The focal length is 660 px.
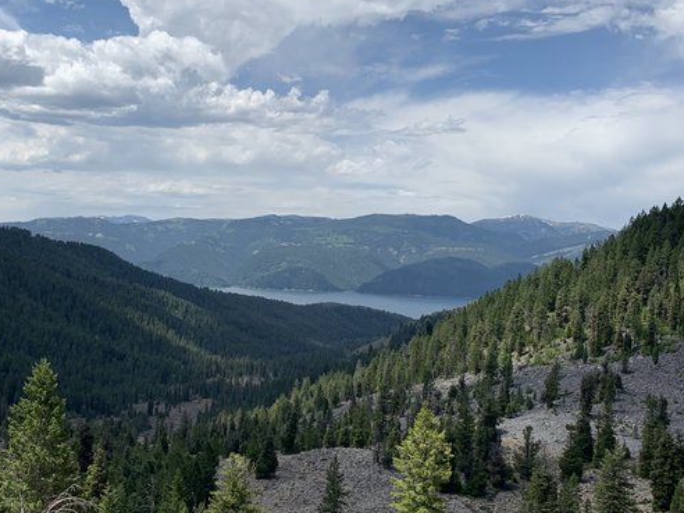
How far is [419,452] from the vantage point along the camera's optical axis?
166ft

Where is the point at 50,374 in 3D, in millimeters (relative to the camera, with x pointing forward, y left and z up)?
(31520, 14237, -5737)

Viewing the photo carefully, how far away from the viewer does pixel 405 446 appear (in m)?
51.1

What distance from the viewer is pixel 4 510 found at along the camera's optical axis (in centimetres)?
2901

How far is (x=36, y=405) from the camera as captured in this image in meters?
29.9

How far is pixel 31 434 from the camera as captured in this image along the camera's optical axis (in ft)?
97.6

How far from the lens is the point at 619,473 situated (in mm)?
81994

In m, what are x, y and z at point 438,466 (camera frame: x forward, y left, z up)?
(50.85, -7.08, -15.61)

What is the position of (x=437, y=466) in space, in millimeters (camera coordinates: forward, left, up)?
(50586, -6944, -15531)

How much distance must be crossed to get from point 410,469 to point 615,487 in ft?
137

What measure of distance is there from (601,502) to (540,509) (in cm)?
694

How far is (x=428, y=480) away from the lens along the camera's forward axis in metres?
49.8

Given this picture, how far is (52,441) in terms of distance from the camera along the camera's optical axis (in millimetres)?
30161

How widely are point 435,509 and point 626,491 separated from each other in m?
42.7

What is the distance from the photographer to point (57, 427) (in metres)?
30.3

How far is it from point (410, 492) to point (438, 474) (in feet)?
7.93
